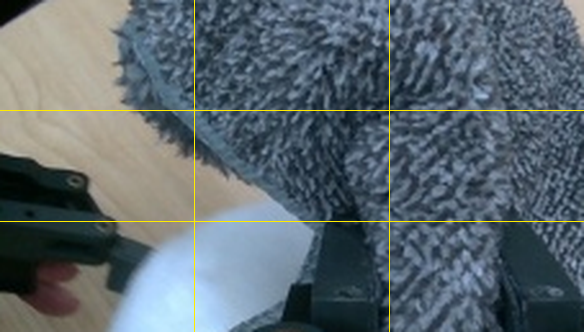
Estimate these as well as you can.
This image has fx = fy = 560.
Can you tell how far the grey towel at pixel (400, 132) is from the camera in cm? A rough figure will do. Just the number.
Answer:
9
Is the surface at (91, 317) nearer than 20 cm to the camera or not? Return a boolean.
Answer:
false
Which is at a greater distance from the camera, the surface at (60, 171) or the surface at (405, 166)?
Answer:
surface at (60, 171)
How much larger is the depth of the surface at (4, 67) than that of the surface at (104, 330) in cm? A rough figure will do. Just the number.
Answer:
11
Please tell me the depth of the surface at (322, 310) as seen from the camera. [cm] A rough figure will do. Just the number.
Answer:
7
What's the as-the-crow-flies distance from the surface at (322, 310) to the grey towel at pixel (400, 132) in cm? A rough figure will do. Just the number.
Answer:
3
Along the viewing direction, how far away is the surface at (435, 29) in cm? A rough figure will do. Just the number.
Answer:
9
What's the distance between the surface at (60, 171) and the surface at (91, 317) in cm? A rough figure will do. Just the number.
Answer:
10
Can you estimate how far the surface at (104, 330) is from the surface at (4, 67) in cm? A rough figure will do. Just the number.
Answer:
20
